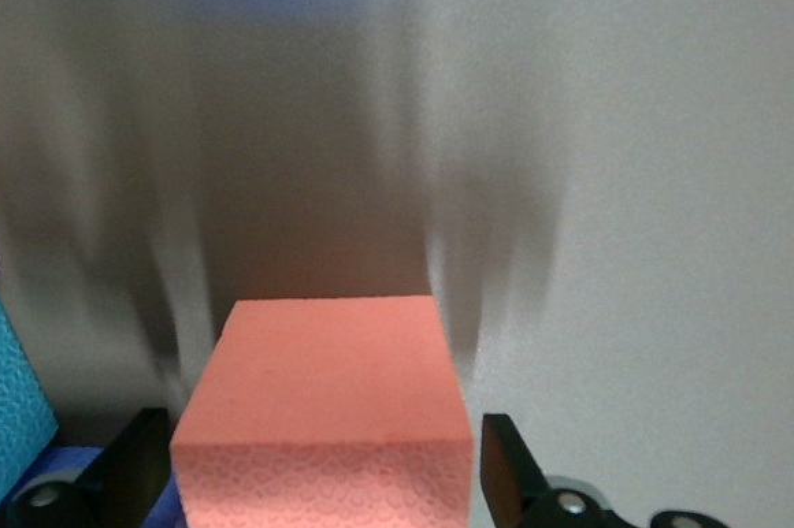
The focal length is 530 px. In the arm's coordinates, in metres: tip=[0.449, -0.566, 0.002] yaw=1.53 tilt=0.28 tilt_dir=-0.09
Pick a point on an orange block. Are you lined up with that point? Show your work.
Orange block: pixel (325, 434)
Spot straight below the gripper: (329, 418)
Error right in the image ≈ 0.004 m
Error up in the image ≈ 0.045 m (measured parallel to the ground, though from here the point appears below the landing spot)
Image right, in the arm's axes = (cos(yaw), sin(yaw)) = (cos(1.53), sin(1.53)) = (0.041, 0.999)
Image up, in the arm's axes = (-sin(yaw), cos(yaw)) = (-0.999, 0.041)
Move = error right × image right + error up × image up = 0.004 × (0.041, 0.999) + 0.045 × (-0.999, 0.041) = (-0.045, 0.006) m
Target = tip + move = (0.449, -0.566) + (-0.045, 0.006) = (0.404, -0.560) m
Length of the move = √((-0.045)² + 0.006²) = 0.045 m
Lined up (within 0.02 m)? 0.045 ≥ 0.02, so no
